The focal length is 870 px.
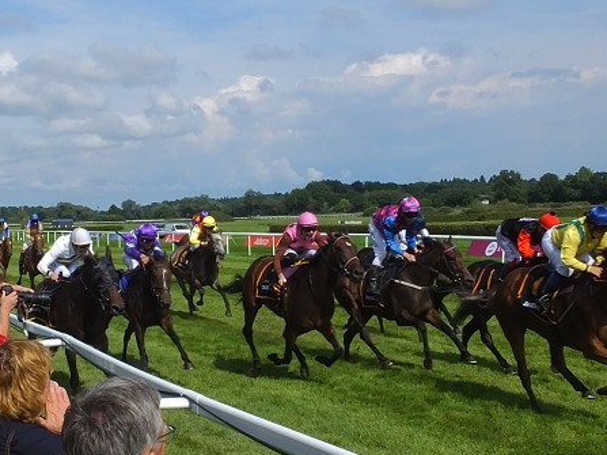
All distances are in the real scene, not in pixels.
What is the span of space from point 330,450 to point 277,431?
377 millimetres

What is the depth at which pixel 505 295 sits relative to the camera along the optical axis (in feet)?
31.6

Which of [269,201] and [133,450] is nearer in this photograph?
[133,450]

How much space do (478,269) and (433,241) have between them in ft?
2.55

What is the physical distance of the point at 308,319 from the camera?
431 inches

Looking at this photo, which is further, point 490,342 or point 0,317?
point 490,342

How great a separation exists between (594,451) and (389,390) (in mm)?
2948

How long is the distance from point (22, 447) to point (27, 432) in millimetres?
52

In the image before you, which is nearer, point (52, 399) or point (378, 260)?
point (52, 399)

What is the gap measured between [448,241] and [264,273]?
2.83 metres

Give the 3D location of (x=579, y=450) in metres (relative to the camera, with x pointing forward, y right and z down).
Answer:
(7.07, 2.24, 1.83)

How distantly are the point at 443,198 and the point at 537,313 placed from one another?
49.7 metres

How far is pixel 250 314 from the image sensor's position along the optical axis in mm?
12157

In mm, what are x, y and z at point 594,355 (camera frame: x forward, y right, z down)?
(8370, 2756, 1235)

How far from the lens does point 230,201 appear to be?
7277cm

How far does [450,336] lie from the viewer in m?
11.5

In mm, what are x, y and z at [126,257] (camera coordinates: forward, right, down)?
(13630, -2805, 488)

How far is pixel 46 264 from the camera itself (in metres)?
11.8

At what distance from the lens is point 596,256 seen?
874cm

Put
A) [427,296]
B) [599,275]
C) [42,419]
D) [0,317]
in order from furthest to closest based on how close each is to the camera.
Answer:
[427,296]
[599,275]
[0,317]
[42,419]

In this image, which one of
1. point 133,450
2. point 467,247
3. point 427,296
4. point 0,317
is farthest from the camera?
point 467,247

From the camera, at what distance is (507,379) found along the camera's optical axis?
9.94m

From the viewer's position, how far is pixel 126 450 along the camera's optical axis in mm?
1804
